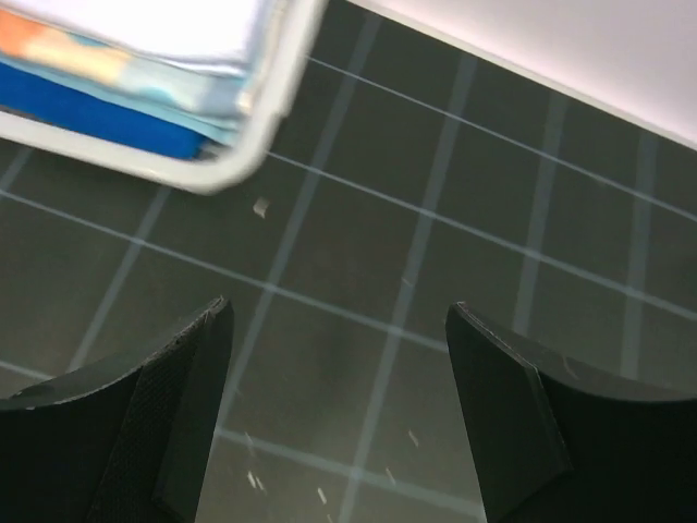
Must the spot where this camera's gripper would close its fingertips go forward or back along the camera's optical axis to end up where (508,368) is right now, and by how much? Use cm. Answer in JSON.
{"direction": "back", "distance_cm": 5.4}

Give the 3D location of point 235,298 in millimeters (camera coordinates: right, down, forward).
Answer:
(-86, 26, 322)

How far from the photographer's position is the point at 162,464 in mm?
92

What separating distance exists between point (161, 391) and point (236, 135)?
0.293 meters

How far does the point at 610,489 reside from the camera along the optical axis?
2.50 inches

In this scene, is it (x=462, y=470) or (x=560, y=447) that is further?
(x=462, y=470)

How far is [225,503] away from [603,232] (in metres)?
0.400

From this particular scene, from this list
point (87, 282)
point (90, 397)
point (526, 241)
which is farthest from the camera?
point (526, 241)

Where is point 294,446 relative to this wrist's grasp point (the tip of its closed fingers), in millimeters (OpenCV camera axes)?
(-36, 111, 153)

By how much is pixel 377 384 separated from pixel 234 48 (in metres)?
0.286

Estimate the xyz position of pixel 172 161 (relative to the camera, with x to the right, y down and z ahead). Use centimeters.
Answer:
(-13.8, -7.9, 33.2)

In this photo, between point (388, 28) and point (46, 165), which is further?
point (388, 28)

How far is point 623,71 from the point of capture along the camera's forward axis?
16.99 inches

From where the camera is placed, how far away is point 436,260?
14.37 inches

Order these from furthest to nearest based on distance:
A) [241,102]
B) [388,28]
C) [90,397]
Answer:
[388,28], [241,102], [90,397]

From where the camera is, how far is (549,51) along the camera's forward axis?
0.435m

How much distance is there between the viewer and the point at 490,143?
0.412 metres

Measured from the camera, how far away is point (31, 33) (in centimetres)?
30.9

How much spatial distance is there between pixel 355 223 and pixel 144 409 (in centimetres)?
28.7

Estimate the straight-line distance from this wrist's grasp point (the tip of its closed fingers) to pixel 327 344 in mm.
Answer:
183

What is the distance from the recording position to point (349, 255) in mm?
350

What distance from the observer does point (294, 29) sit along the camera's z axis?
37.1cm

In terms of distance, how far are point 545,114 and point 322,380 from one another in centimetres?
34.7

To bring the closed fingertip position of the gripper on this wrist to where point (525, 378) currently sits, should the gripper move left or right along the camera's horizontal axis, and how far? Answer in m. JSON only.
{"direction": "right", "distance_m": 0.039}

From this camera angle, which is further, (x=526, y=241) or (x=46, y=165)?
(x=526, y=241)

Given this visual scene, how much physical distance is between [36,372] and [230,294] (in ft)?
0.443

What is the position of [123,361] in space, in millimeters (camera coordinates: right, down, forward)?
(-50, 22, 95)
